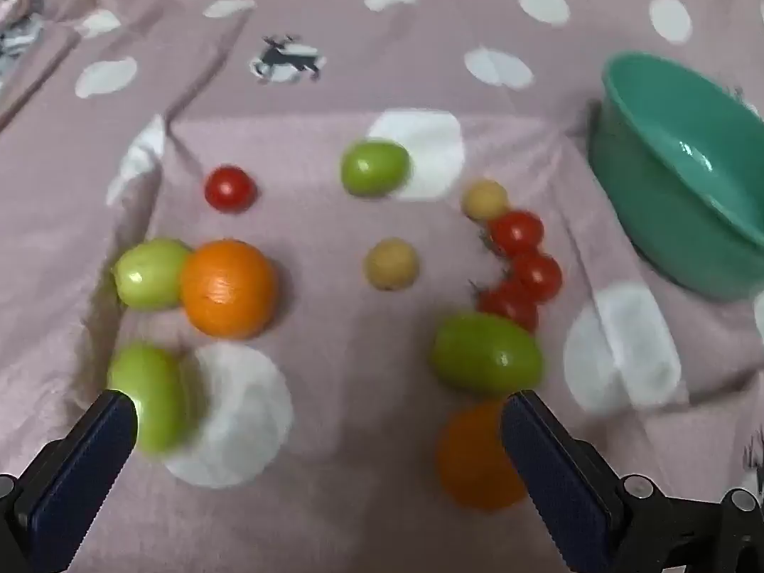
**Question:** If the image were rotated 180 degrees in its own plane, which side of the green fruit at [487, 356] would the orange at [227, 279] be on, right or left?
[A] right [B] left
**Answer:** A

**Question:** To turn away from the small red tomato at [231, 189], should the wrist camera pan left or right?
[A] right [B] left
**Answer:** A

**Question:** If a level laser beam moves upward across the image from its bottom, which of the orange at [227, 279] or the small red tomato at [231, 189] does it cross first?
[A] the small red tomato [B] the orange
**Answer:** B

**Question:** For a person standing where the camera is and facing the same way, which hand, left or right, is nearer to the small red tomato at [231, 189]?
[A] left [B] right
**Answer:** A

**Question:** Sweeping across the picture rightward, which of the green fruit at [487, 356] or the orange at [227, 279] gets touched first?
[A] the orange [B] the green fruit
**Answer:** A

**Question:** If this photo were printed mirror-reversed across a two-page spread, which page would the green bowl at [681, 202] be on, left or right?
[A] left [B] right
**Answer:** A

